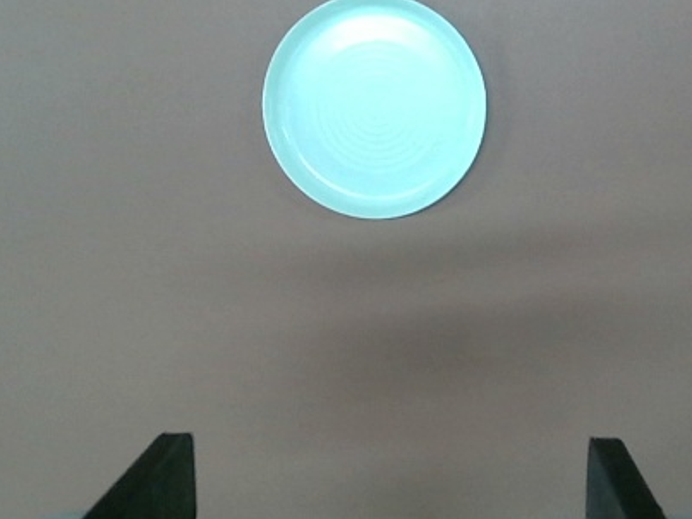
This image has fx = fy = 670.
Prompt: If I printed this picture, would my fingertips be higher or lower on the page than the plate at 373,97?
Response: lower

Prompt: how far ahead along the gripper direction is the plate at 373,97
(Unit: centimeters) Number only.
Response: 40.5

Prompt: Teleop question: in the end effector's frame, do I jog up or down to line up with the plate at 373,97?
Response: up

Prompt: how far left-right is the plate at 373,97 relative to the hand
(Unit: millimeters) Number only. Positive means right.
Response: -42

